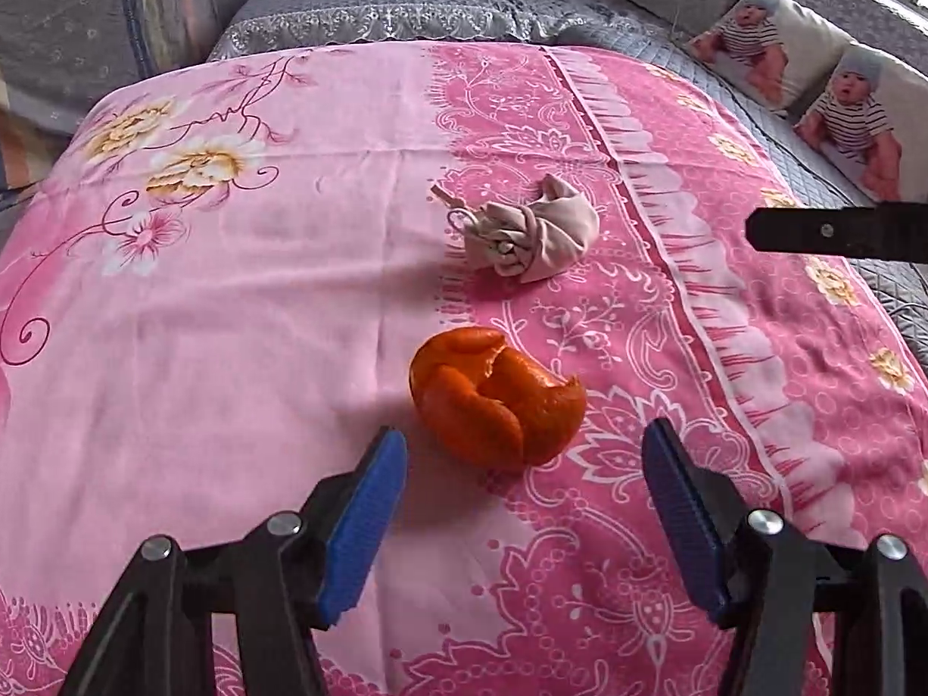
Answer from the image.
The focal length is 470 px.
[request] Which one's nearer, the orange peel at pixel (496, 401) or the crumpled beige wad at pixel (531, 238)? Reply in plain English.
[reply] Looking at the orange peel at pixel (496, 401) and the crumpled beige wad at pixel (531, 238), what sits nearer the lens is the orange peel.
[request] Work out how far the pink floral bedspread at pixel (220, 331) is from the camera's viewpoint. Reply in plain English.
[reply] The distance between the lens and the pink floral bedspread at pixel (220, 331) is 7.5 inches.
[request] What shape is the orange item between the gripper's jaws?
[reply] It is roundish and hollow, with curled flaps folding inward.
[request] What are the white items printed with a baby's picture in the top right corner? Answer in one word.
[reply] Pillows
[request] I'm about to grab the orange peel at pixel (496, 401). How wide is it? Reply in plain English.
[reply] The orange peel at pixel (496, 401) has a width of 2.6 inches.
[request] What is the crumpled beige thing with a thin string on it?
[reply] It looks like a small bundled cloth pouch with a drawstring.
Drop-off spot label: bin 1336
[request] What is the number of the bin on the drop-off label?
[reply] The drop-off label says bin 1336.
